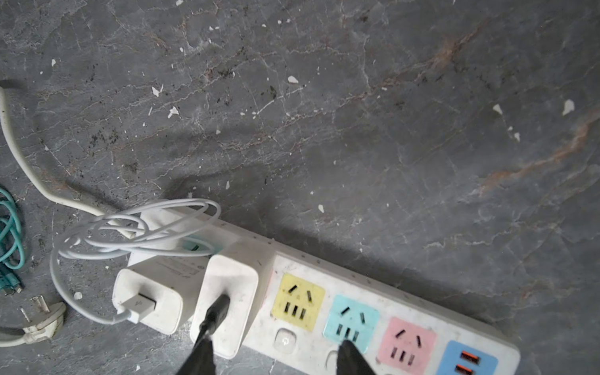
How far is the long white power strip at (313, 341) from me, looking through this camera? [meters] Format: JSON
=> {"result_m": 0.202}
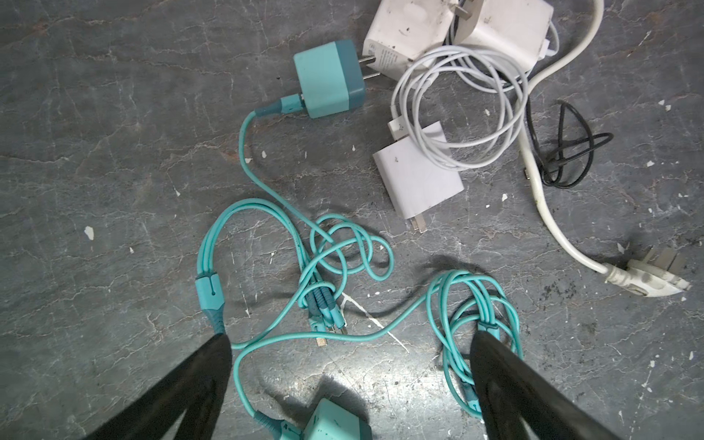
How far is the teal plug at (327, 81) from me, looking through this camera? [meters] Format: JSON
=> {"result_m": 0.179}
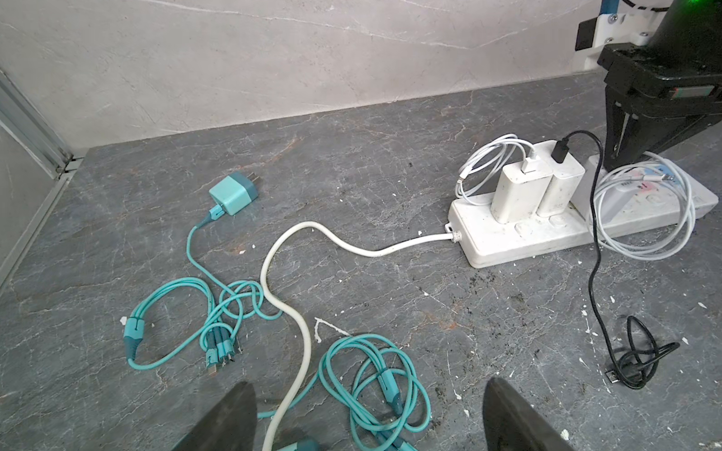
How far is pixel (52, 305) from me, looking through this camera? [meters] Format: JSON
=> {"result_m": 0.343}
